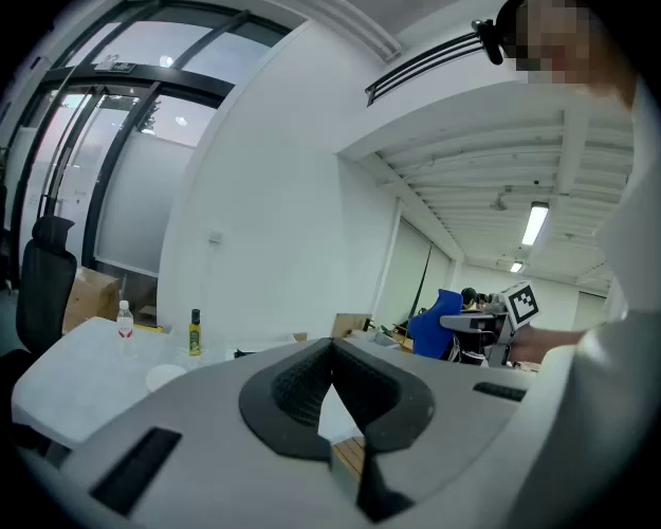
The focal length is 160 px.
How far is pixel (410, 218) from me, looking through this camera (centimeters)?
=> Roughly 254.5 centimeters.
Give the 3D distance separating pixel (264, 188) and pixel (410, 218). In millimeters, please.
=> Roughly 2378 millimeters.
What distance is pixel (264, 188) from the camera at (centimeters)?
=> Roughly 118.7 centimeters.
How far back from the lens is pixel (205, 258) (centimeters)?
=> Roughly 102.7 centimeters.
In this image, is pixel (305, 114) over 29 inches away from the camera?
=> Yes.
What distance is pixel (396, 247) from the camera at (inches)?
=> Roughly 101.3 inches.
